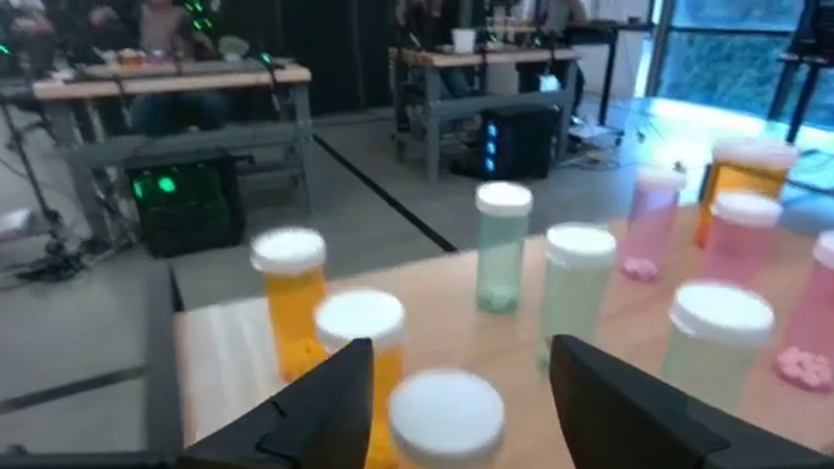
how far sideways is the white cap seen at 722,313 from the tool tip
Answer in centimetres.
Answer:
8.2 right
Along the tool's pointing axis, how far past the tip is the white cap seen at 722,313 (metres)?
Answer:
0.036
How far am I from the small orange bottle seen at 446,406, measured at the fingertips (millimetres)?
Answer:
11
